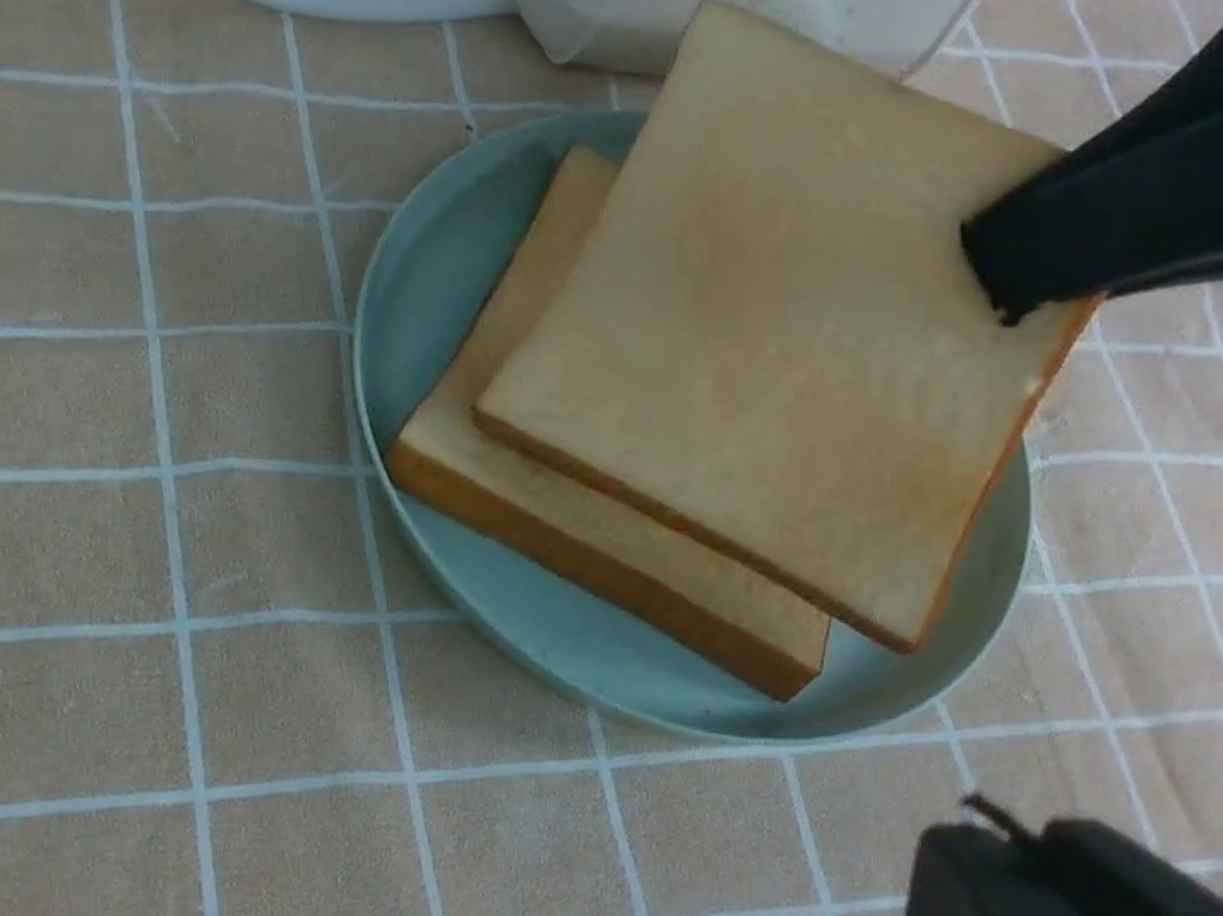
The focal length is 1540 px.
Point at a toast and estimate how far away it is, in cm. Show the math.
Pixel: (795, 416)
Edges: (693, 536), (928, 96)
Span in the image = sqrt((928 - 693)^2 + (536 - 96)^2) = 499 px
Actual span: about 11.7 cm
Depth = focal length * actual span / span in the image = 1540 * 11.7 / 499 = 36.1 cm
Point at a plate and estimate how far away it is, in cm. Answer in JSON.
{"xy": [583, 642], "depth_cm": 36.9}
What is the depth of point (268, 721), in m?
0.34
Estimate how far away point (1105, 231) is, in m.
0.32
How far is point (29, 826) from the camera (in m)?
0.32
